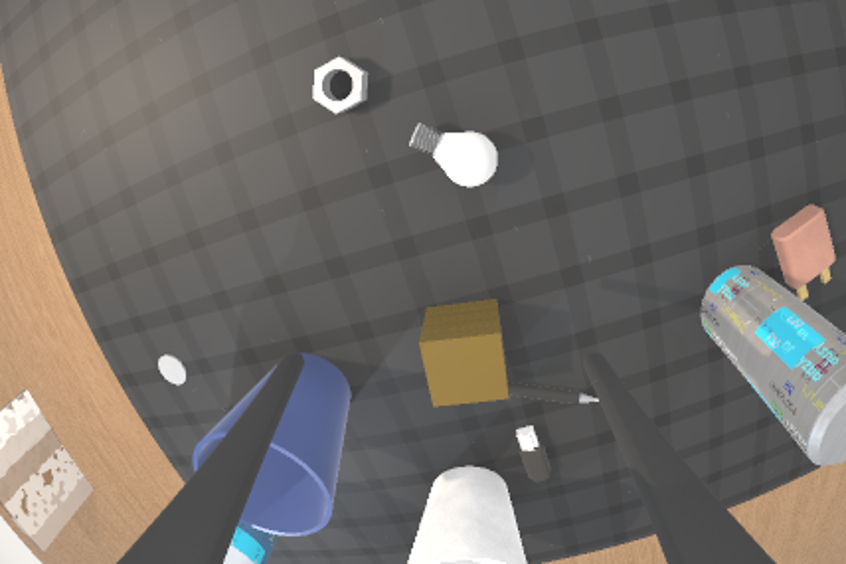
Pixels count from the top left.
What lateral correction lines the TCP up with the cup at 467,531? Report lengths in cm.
right 1.3

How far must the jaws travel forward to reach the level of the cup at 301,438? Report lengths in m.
0.043

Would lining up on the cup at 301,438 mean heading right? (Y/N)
N

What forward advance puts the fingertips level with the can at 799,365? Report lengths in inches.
0.4

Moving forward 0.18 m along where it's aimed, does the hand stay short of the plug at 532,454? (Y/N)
N

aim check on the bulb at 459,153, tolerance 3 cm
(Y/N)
N

